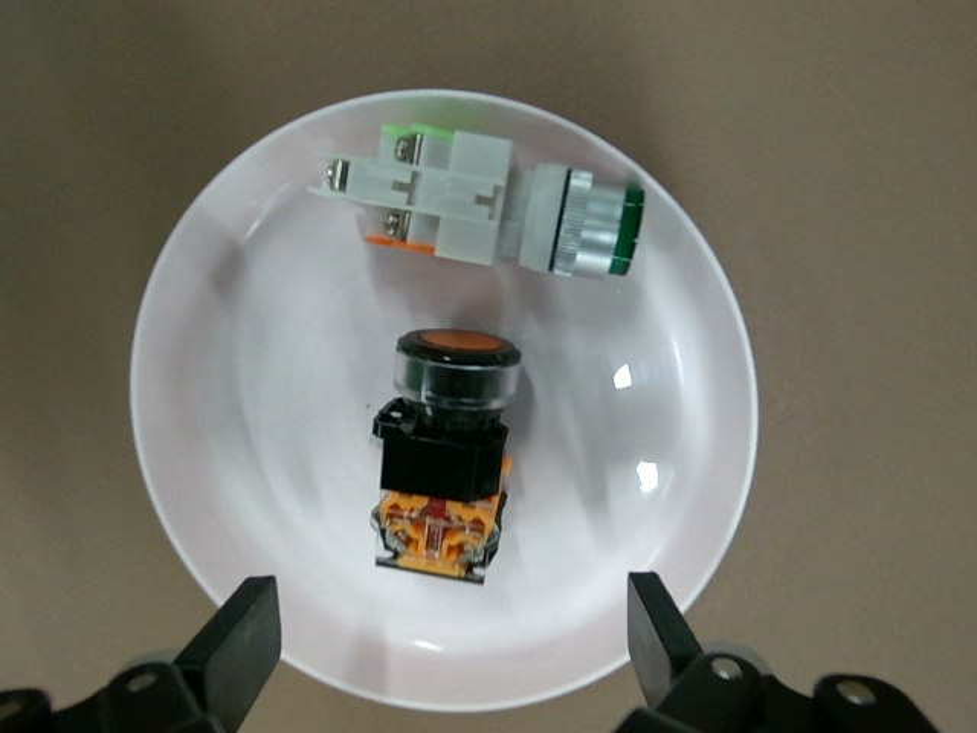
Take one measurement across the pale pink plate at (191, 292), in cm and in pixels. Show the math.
Physical span ≈ 18.2 cm
Edge pixels: (202, 193), (689, 606)
Span in the image = √((689 − 202)² + (606 − 193)²) = 639 px
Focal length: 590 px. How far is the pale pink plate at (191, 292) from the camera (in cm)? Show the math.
Distance from the camera = focal length × physical span ÷ span in the image = 590 × 18.2 ÷ 639 = 16.8 cm
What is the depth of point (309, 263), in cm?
18.1
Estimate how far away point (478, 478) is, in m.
0.16
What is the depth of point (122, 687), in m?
0.10
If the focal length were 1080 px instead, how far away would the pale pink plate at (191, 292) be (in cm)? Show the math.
Distance from the camera = focal length × physical span ÷ span in the image = 1080 × 18.2 ÷ 639 = 30.8 cm
